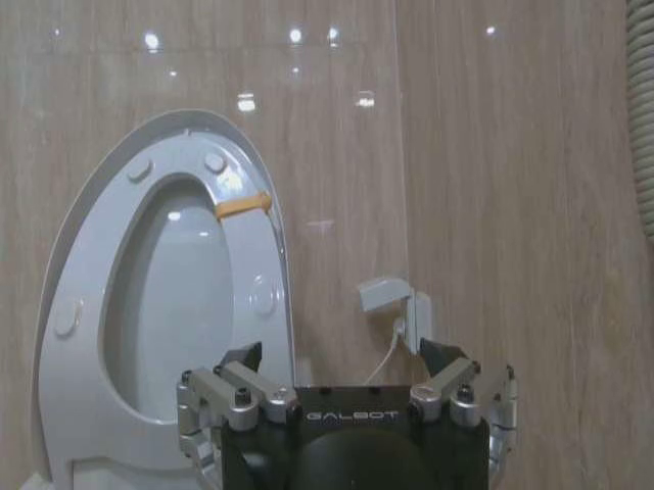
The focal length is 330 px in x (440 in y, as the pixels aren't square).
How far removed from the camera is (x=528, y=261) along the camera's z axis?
0.412 meters

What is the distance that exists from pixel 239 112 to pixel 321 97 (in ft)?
0.722

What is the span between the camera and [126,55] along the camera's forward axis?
2.799ft

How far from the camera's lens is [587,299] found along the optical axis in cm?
32.4

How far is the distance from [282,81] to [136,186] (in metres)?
0.460

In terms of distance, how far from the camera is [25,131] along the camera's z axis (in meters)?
0.829

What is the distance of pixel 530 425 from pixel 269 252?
1.338ft

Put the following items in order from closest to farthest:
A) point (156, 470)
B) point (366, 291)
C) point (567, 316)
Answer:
point (567, 316) → point (156, 470) → point (366, 291)

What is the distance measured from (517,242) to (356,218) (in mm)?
477

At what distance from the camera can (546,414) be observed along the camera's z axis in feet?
1.279

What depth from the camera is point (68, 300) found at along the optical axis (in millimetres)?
503

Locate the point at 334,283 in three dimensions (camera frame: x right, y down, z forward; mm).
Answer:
(13, 64, 859)

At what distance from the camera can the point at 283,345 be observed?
0.478 metres

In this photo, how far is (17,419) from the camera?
2.540 ft

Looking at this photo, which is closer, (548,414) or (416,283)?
(548,414)

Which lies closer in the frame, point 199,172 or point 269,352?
point 269,352

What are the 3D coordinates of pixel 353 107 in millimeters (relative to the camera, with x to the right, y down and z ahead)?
(63, -290, 894)

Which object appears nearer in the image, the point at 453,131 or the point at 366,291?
the point at 453,131

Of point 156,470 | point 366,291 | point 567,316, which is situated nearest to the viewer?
point 567,316

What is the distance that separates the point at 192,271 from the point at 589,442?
578 millimetres

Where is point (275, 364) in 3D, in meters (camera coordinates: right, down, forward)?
(-0.078, 0.123, 0.472)

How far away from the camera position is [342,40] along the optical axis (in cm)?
90.3

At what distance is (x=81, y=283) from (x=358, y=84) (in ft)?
2.345
